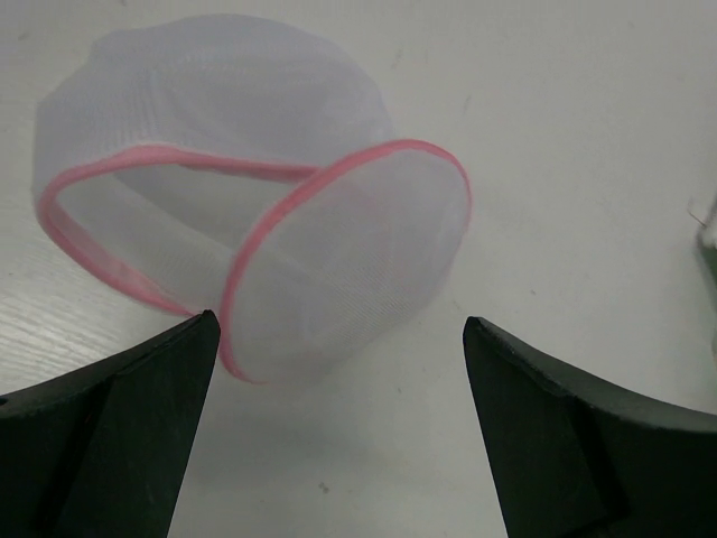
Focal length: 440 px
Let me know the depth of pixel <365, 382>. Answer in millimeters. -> 307
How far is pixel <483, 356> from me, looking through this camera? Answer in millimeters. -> 129
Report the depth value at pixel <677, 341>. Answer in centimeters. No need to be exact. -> 44
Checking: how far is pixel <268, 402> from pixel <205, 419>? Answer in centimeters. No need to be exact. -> 4
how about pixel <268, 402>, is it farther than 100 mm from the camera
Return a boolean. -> True
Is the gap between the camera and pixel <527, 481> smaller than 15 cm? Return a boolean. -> True
